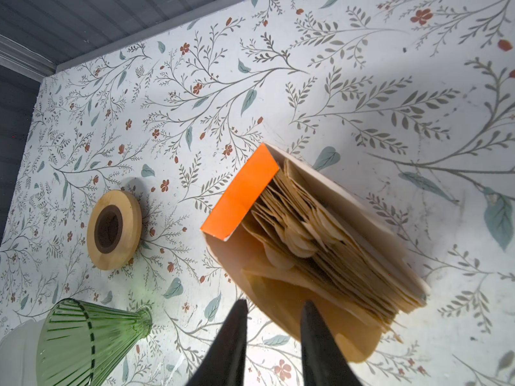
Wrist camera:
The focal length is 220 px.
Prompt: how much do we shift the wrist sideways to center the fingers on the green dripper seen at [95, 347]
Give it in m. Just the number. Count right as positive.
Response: -0.154

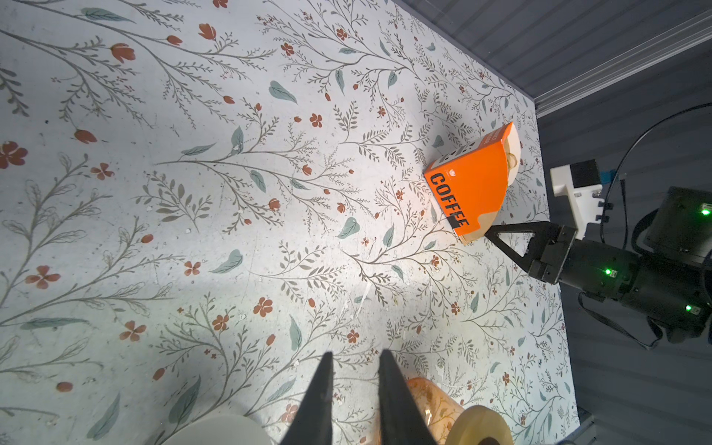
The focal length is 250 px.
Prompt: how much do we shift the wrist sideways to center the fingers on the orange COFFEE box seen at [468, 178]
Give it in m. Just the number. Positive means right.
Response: 0.156

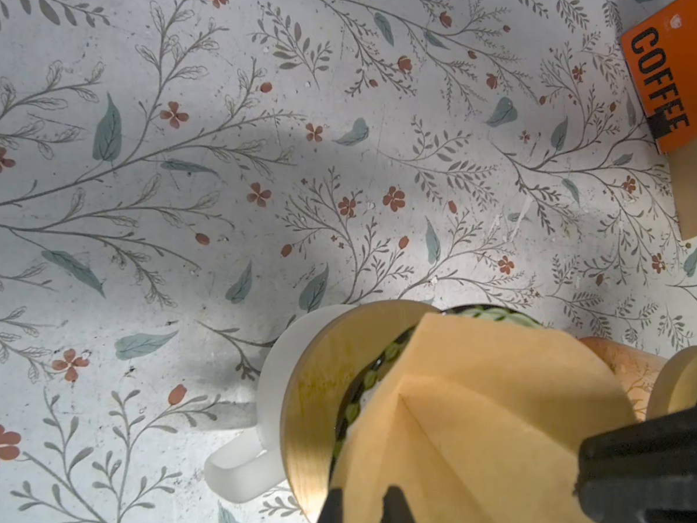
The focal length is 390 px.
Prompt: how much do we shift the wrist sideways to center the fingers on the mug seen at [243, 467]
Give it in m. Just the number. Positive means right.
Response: -0.051

